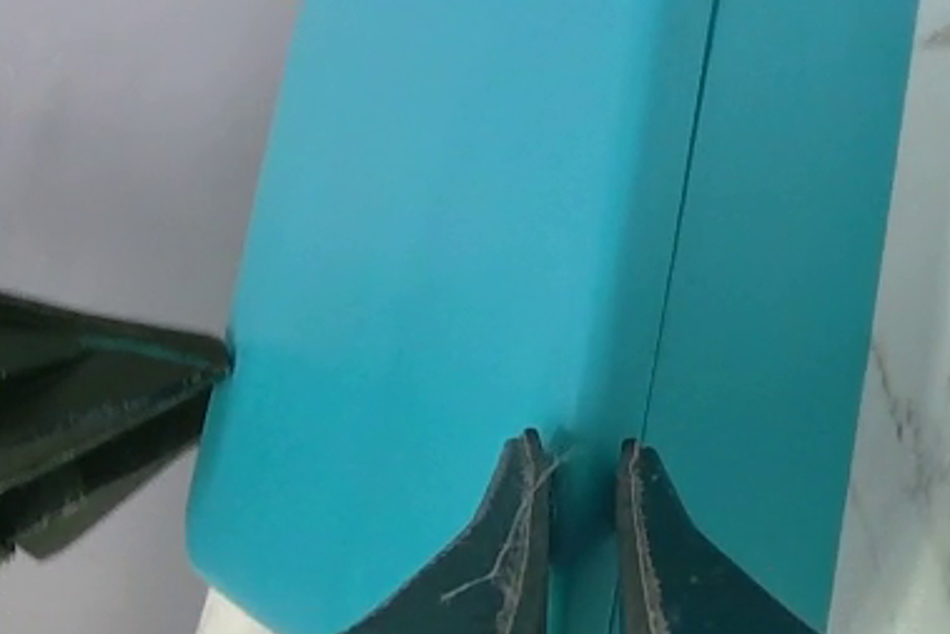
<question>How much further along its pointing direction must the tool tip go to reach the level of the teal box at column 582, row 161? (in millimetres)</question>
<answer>Approx. 43 millimetres.</answer>
